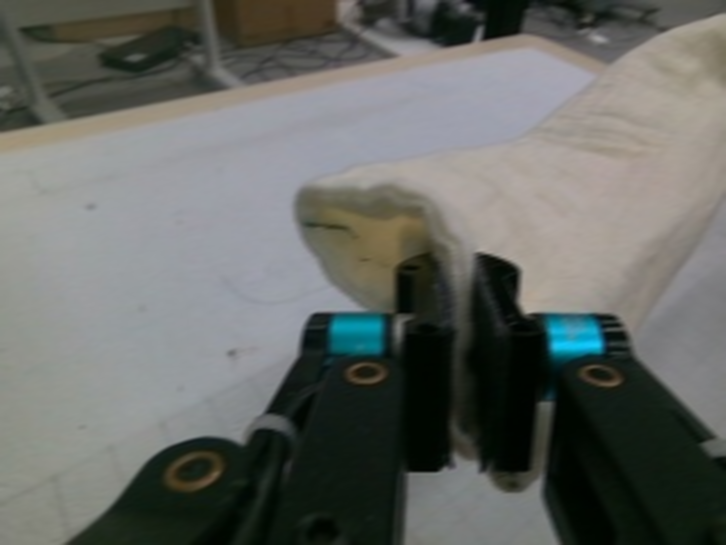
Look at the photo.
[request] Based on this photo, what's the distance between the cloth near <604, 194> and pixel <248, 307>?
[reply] 18 cm
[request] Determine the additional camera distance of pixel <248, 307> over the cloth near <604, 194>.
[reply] 9 cm
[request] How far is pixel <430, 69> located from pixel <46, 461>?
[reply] 47 cm
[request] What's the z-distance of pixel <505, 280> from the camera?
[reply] 9 cm
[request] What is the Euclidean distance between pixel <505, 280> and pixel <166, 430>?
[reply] 17 cm
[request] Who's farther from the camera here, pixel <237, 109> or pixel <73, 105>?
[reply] Pixel <73, 105>
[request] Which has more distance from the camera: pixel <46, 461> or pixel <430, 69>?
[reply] Pixel <430, 69>
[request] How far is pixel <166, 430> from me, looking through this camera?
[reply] 21 cm
